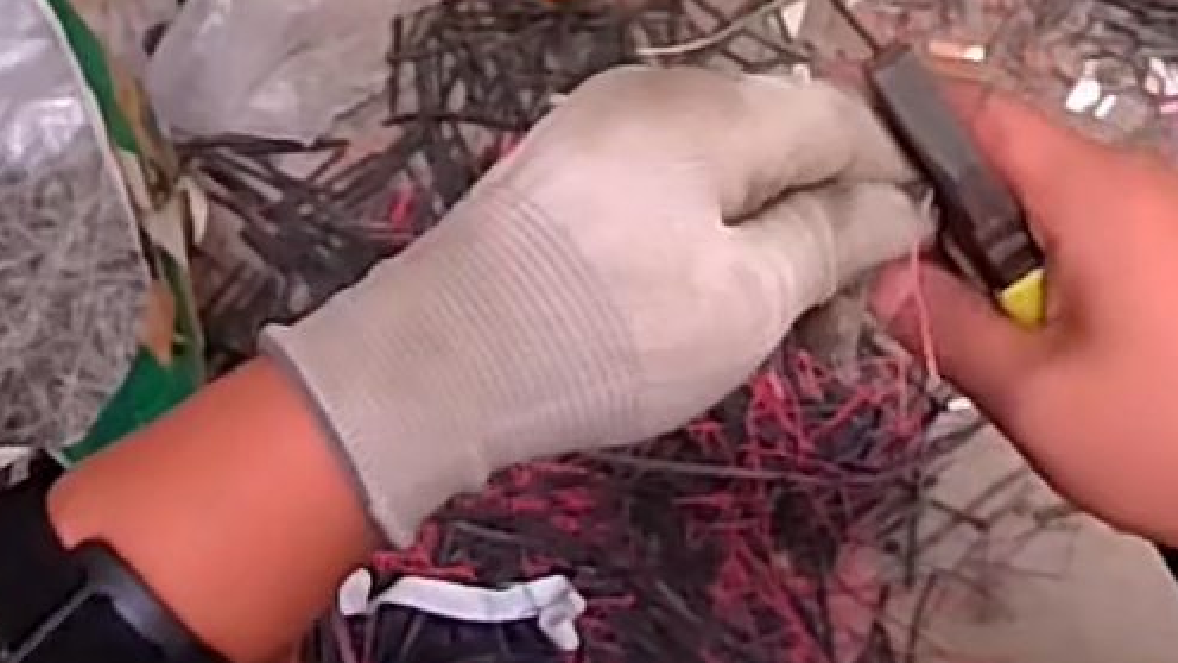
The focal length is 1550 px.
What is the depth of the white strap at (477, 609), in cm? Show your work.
Endpoints: (351, 577), (583, 614)
Real size ~ 12.2 cm
Size in pixels = sqrt((583 - 351)**2 + (614 - 577)**2) = 235 px
Distance = focal length * real size / size in pixels = 1550 * 12.2 / 235 = 80.5 cm
